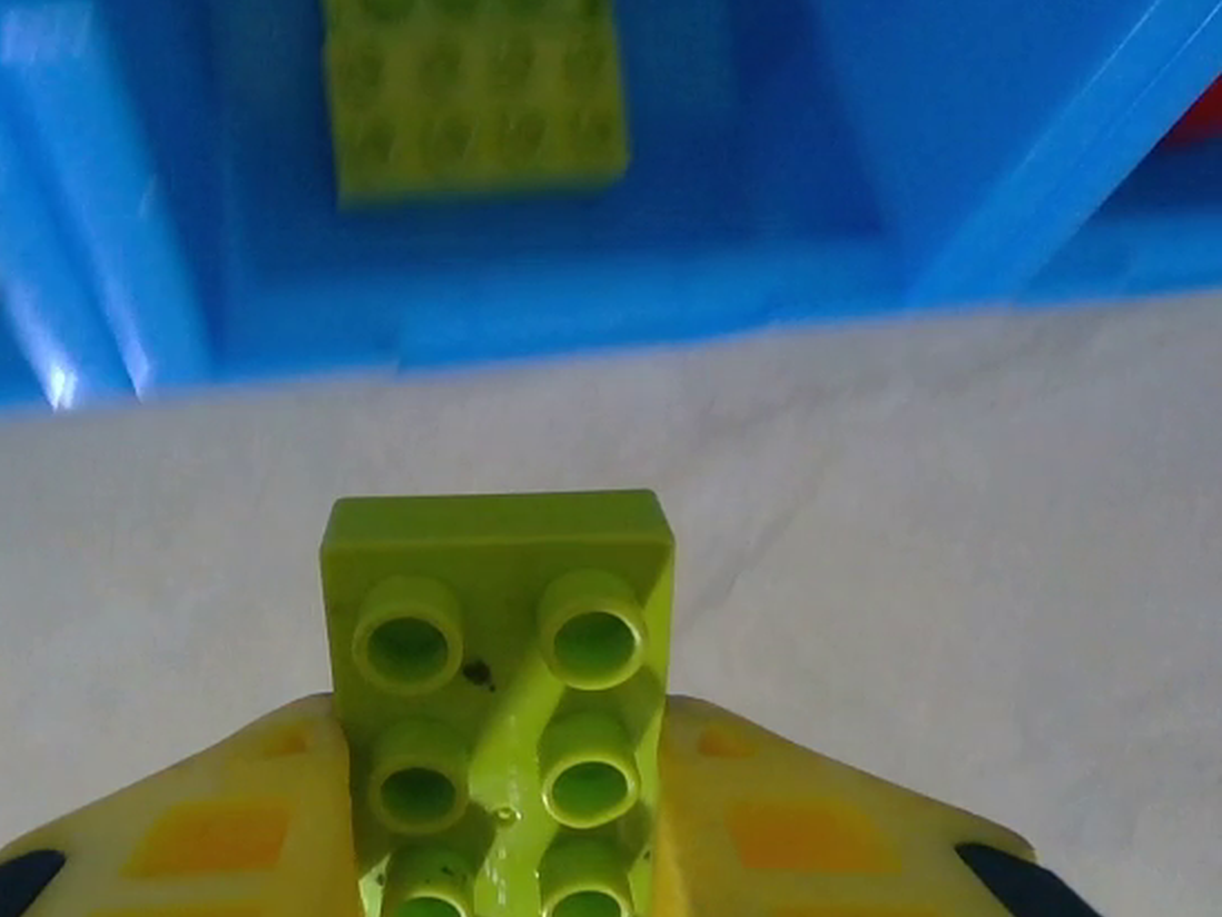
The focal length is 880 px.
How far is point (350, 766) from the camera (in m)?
0.075
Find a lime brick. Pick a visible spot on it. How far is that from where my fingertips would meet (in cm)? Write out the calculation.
Where the fingertips would meet: pixel (504, 756), depth ≈ 9.3 cm
Lime brick: pixel (497, 624), depth ≈ 8.0 cm
Ahead = object depth − fingertip depth = 8.0 − 9.3 = -1.3 cm
Right of the fingertips ≈ -0.1 cm
Down from the fingertips ≈ -1.7 cm
Distance = √(ahead² + right² + down²) = √((-1.3)² + (-0.1)² + (-1.7)²) = 2.1 cm
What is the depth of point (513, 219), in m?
0.204
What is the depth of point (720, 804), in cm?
6.9
